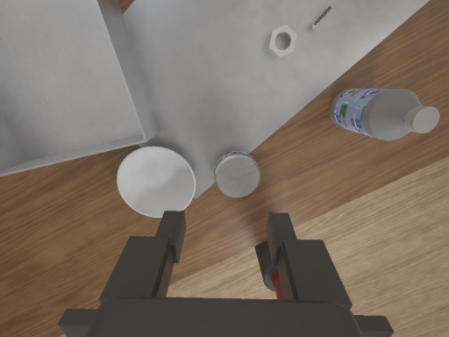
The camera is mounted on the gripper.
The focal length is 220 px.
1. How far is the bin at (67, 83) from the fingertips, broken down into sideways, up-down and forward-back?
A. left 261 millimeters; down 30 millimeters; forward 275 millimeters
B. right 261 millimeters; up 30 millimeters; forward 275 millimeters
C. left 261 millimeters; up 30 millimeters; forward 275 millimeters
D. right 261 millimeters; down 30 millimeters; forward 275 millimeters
C.
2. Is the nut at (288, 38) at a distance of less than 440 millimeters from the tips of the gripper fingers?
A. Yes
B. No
A.
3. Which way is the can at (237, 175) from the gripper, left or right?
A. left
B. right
B.
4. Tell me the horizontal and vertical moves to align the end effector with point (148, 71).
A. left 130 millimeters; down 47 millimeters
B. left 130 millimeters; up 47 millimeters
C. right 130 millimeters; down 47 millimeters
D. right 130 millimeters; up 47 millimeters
B.
